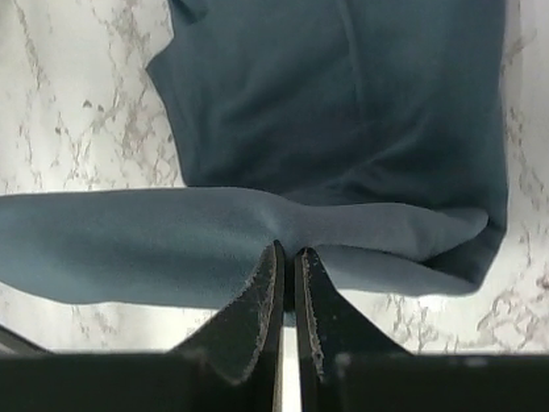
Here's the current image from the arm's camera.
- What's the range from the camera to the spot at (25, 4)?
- ~50.2 centimeters
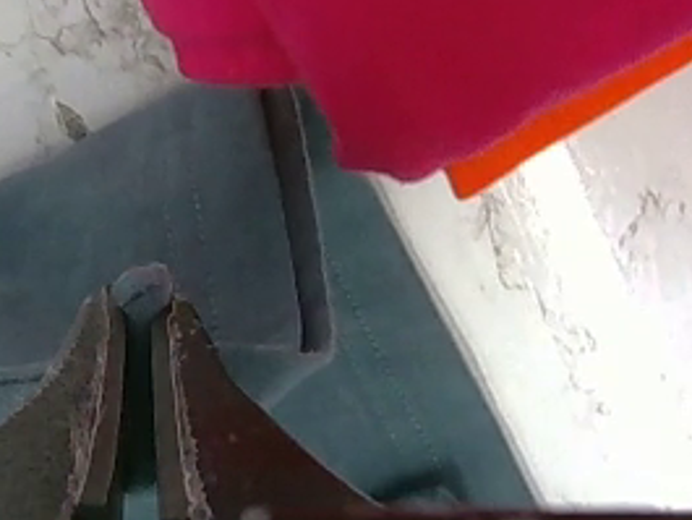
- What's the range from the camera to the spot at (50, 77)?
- ~22.1 centimeters
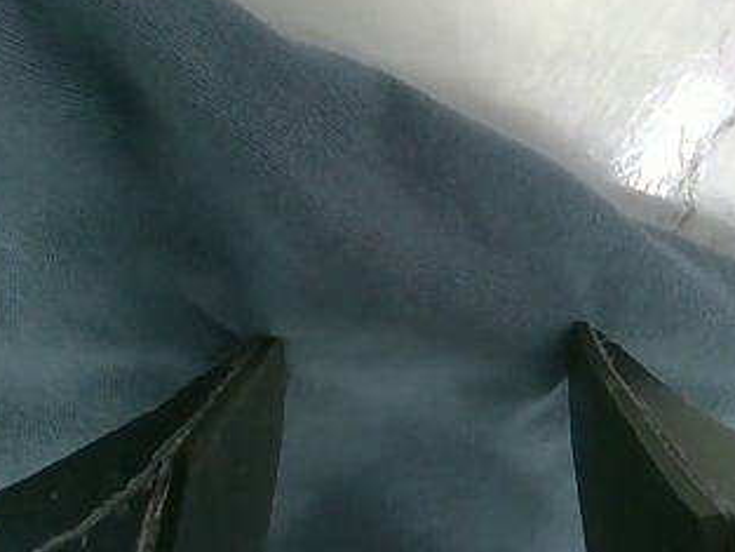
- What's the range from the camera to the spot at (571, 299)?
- ~15.0 centimeters
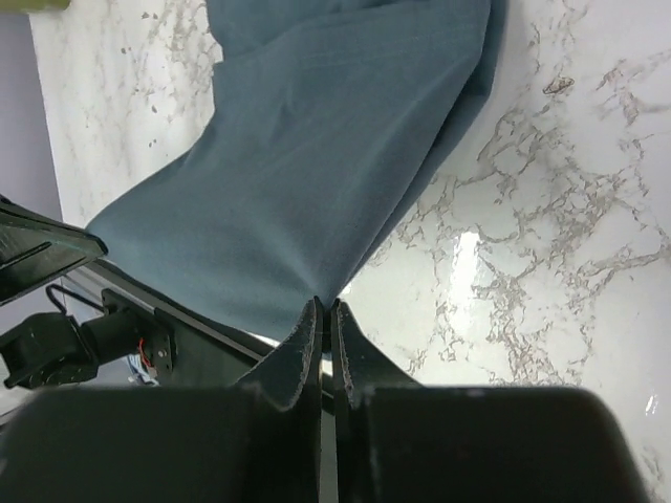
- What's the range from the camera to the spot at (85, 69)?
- ~53.0 centimeters
